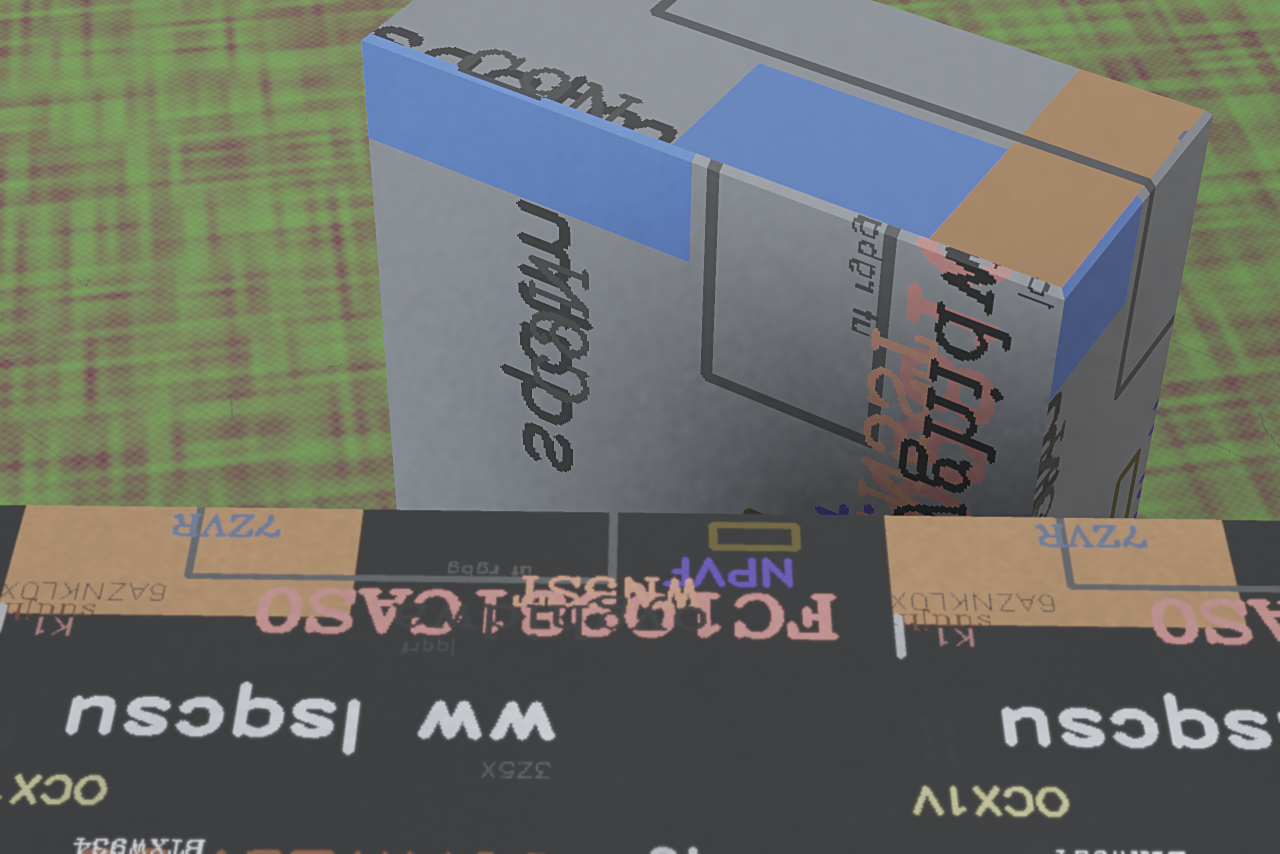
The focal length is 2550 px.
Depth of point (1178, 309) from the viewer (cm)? 55.2 cm
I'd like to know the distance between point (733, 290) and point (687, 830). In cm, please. 13.1 cm
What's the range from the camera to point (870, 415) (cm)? 29.5 cm
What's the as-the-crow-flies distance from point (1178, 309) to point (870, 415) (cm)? 27.3 cm
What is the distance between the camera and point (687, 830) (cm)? 17.3 cm
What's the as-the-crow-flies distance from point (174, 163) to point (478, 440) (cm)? 27.3 cm
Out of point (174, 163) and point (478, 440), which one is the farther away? Point (174, 163)
